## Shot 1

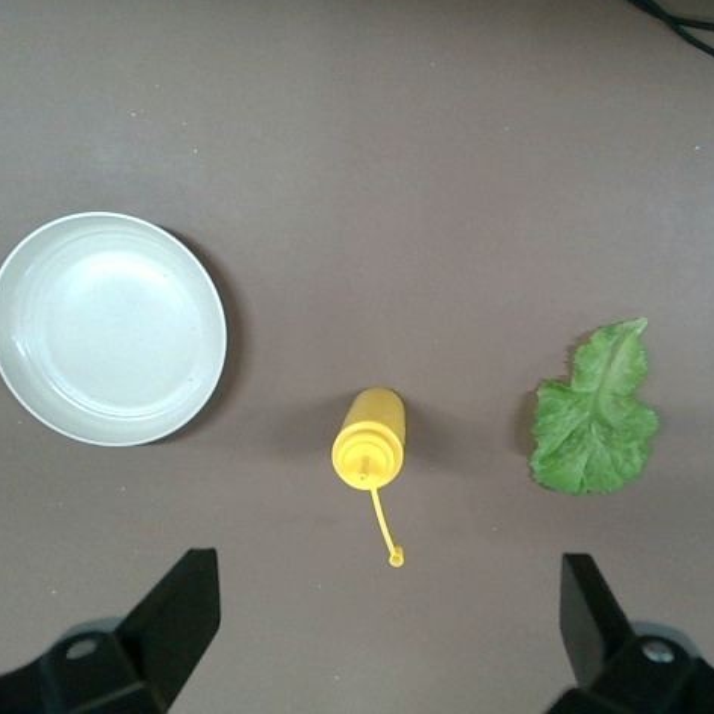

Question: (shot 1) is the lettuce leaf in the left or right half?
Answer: right

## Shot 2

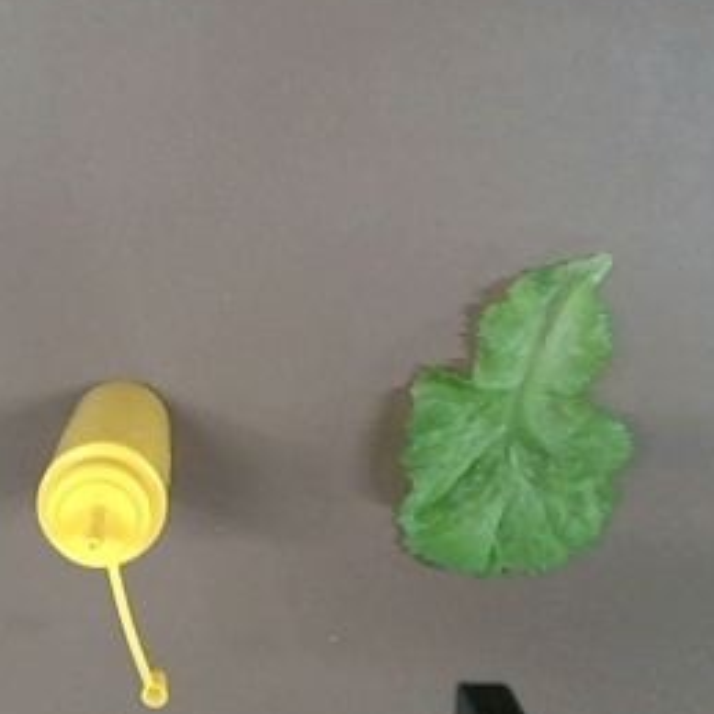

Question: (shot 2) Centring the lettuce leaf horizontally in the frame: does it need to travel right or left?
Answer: left

